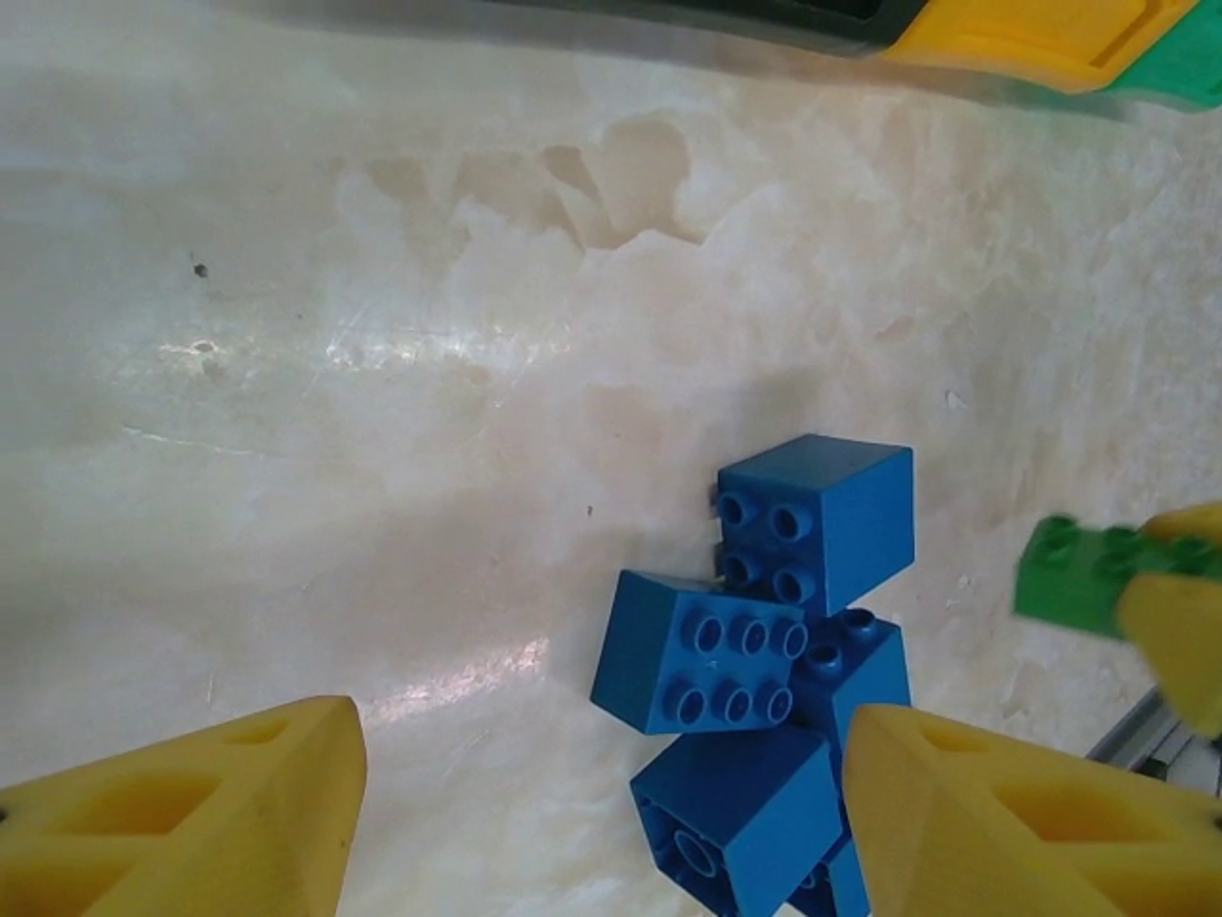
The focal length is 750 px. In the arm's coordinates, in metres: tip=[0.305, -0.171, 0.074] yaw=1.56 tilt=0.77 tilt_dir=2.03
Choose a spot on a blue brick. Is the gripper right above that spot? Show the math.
Blue brick: pixel (697, 658)
Going straight down, the gripper lands at: (392, 615)
Offset right in the picture ≈ 0.062 m
Offset up in the picture ≈ -0.018 m
Picture right, in the arm's axes = (cos(yaw), sin(yaw)) = (cos(1.56), sin(1.56)) = (0.011, 1.000)
Picture up, in the arm's axes = (-sin(yaw), cos(yaw)) = (-1.000, 0.011)
Move = offset right × picture right + offset up × picture up = 0.062 × (0.011, 1.000) + (-0.018) × (-1.000, 0.011) = (0.019, 0.062) m
New position = tip + move = (0.305, -0.171) + (0.019, 0.062) = (0.324, -0.109) m
Length of the move = √(0.019² + 0.062²) = 0.065 m
Lined up (within 0.02 m)? 0.065 ≥ 0.02, so no
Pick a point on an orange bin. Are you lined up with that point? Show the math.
Orange bin: pixel (1072, 46)
Going straight down, the gripper lands at: (392, 615)
Offset right in the picture ≈ 0.181 m
Offset up in the picture ≈ 0.133 m
Picture right, in the arm's axes = (cos(yaw), sin(yaw)) = (cos(1.56), sin(1.56)) = (0.011, 1.000)
Picture up, in the arm's axes = (-sin(yaw), cos(yaw)) = (-1.000, 0.011)
Move = offset right × picture right + offset up × picture up = 0.181 × (0.011, 1.000) + 0.133 × (-1.000, 0.011) = (-0.131, 0.182) m
New position = tip + move = (0.305, -0.171) + (-0.131, 0.182) = (0.174, 0.011) m
Length of the move = √((-0.131)² + 0.182²) = 0.224 m
Lined up (within 0.02 m)? 0.224 ≥ 0.02, so no
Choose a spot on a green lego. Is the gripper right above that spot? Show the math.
Green lego: pixel (1075, 572)
Going straight down, the gripper lands at: (392, 615)
Offset right in the picture ≈ 0.180 m
Offset up in the picture ≈ -0.012 m, ignoring height (the point only appears above the landing spot because of the viewpoint)
Picture right, in the arm's axes = (cos(yaw), sin(yaw)) = (cos(1.56), sin(1.56)) = (0.011, 1.000)
Picture up, in the arm's axes = (-sin(yaw), cos(yaw)) = (-1.000, 0.011)
Move = offset right × picture right + offset up × picture up = 0.180 × (0.011, 1.000) + (-0.012) × (-1.000, 0.011) = (0.014, 0.180) m
New position = tip + move = (0.305, -0.171) + (0.014, 0.180) = (0.319, 0.009) m
Length of the move = √(0.014² + 0.180²) = 0.181 m
Lined up (within 0.02 m)? 0.181 ≥ 0.02, so no
